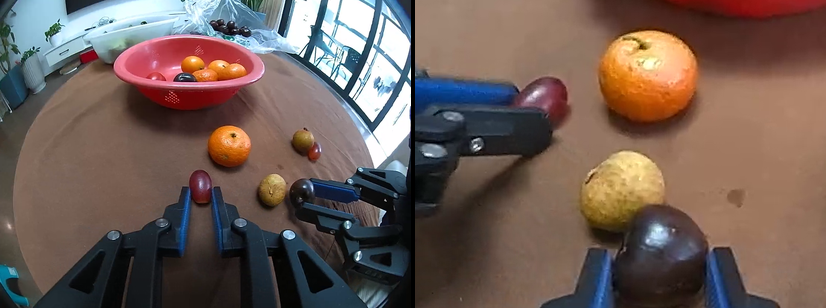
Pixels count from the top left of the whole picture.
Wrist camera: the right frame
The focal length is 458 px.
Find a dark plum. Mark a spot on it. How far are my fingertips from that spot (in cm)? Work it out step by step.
Where the fingertips would meet: at (661, 273), depth ≈ 12.9 cm
Dark plum: at (660, 257), depth ≈ 11.7 cm
Forward = object depth - fingertip depth = 11.7 - 12.9 = -1.2 cm
Right of the fingertips ≈ 0.0 cm
Down from the fingertips ≈ -0.8 cm
Straight-line distance = √(forward² + right² + down²) = √((-1.2)² + 0.0² + (-0.8)²) = 1.4 cm
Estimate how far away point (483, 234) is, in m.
0.16
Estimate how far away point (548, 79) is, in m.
0.19
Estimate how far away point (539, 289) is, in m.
0.14
